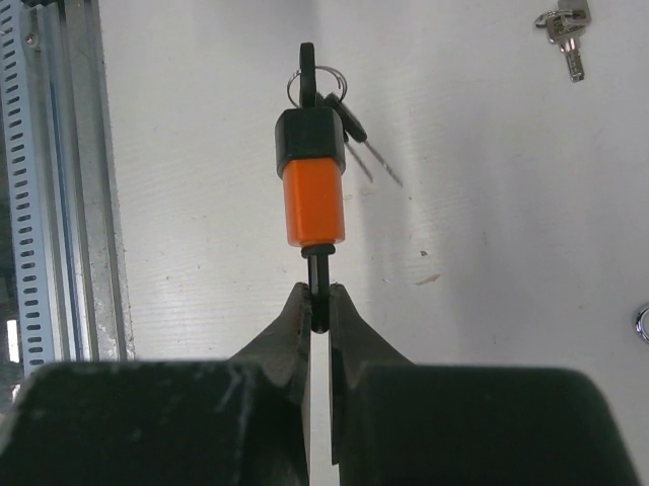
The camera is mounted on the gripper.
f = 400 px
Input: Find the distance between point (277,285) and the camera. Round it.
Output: About 27 cm
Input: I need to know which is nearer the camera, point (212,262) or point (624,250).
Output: Point (624,250)
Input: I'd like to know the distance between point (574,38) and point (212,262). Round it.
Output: About 26 cm
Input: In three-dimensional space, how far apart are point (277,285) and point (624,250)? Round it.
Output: About 21 cm
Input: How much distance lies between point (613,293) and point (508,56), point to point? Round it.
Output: About 15 cm
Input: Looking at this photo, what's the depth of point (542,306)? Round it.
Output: About 22 cm
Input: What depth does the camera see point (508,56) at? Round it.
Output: About 23 cm
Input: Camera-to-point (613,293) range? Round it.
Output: About 21 cm
